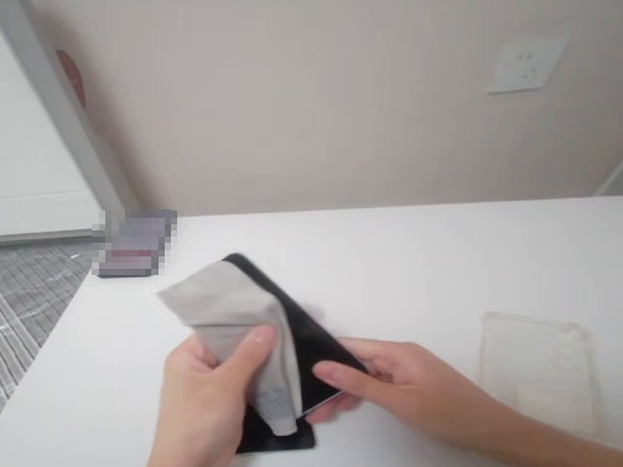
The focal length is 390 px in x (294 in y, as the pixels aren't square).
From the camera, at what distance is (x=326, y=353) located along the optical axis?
0.848 feet

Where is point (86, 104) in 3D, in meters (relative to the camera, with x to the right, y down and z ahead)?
(-0.420, -0.325, 0.720)

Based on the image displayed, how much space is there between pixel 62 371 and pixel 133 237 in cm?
25.3

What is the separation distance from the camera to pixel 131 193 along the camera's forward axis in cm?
80.6

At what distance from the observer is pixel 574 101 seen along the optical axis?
0.889 meters

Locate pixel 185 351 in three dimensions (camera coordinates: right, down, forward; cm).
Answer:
(-8.2, 10.2, 23.8)

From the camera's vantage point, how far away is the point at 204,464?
0.625 feet

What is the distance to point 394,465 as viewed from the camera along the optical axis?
10.23 inches

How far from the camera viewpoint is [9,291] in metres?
0.654

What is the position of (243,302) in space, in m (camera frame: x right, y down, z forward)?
(-0.043, 0.058, 0.244)

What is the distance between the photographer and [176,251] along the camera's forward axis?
527 mm

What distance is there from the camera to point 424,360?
258 mm

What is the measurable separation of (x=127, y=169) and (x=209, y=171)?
16.7 cm

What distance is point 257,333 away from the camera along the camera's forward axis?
24.4 centimetres
